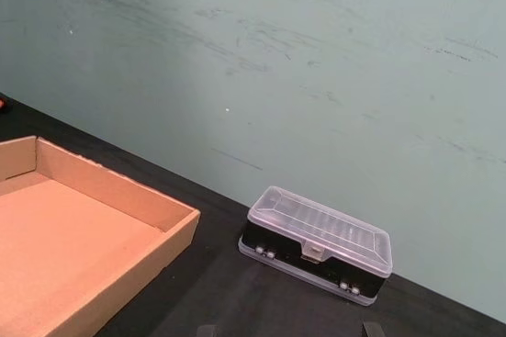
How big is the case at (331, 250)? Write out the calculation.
Actual size: about 15.3 cm
Opposite edges: (248, 215), (389, 275)
Size in the image = sqrt((389 - 248)^2 + (275 - 215)^2) = 153 px
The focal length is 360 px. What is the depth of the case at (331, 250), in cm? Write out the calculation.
Depth = focal length * actual size / size in the image = 360 * 15.3 / 153 = 36.0 cm
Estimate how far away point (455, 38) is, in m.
0.558
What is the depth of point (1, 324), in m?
0.232
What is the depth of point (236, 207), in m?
0.471
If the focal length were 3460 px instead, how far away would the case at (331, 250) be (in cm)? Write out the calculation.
Depth = focal length * actual size / size in the image = 3460 * 15.3 / 153 = 346.0 cm
